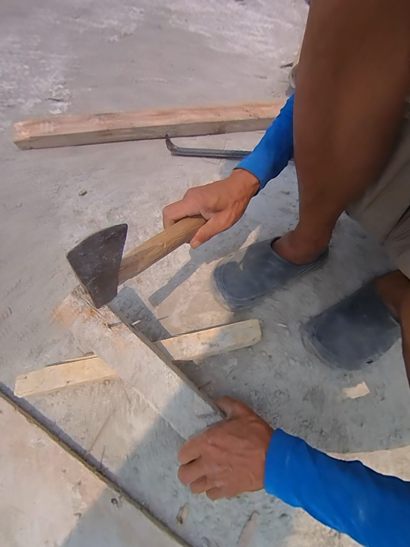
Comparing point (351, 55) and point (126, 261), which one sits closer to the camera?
point (351, 55)

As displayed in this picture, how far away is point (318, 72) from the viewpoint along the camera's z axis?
176 mm

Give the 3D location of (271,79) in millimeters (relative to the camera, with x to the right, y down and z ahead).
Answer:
(226, -660, 799)

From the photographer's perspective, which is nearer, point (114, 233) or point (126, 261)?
point (114, 233)

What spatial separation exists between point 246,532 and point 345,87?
1.734 ft

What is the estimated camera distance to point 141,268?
0.295 metres

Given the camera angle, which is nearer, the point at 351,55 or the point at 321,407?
the point at 351,55

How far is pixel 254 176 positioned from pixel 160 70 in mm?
719

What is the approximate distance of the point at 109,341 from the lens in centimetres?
32.6

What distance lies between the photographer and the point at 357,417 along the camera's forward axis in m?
0.399

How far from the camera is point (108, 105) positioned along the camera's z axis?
27.07 inches

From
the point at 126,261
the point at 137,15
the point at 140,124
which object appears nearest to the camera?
the point at 126,261

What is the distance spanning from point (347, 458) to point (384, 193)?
406mm

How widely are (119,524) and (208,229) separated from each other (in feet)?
1.388

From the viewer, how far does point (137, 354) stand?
12.94 inches

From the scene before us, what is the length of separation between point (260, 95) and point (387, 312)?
2.438 feet

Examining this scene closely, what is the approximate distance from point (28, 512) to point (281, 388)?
15.93 inches

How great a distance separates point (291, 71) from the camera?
0.702 m

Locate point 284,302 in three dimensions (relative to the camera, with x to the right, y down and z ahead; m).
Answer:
(0.163, 0.059, 0.482)

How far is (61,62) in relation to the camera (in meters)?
0.780

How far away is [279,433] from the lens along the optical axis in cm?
29.2

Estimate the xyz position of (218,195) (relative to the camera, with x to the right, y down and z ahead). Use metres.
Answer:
(0.019, -0.111, 0.332)

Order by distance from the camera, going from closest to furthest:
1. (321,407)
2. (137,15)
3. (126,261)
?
(126,261), (321,407), (137,15)
